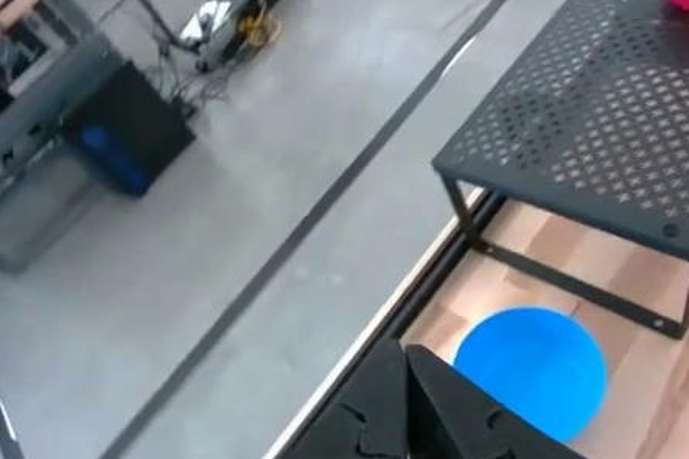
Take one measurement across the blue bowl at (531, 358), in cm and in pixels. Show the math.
Real size ≈ 11.2 cm
Edge pixels: (481, 322), (600, 405)
Apparent size = √((600 − 481)² + (405 − 322)²) = 145 px
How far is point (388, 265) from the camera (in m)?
1.644
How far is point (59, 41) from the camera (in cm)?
242.3
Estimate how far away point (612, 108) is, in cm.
38.8
